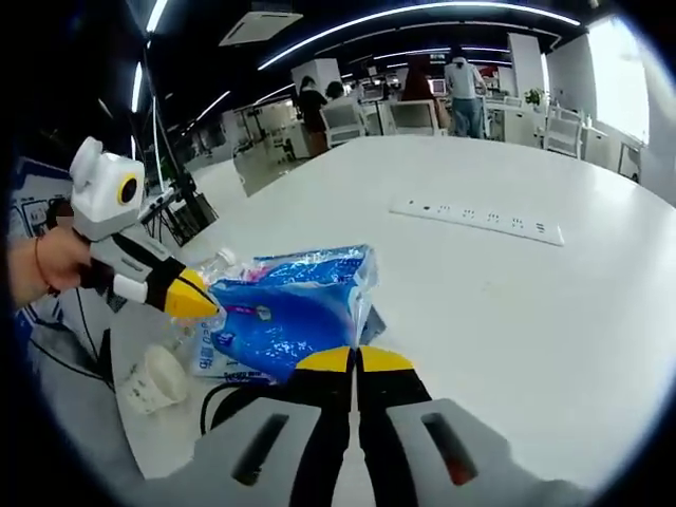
The spot at [230, 255] is at a depth of 0.311 m.
The camera sees the spot at [370, 57] at a depth of 2.386 m.
The estimated depth of the spot at [399, 350] from the camera is 0.180 m.
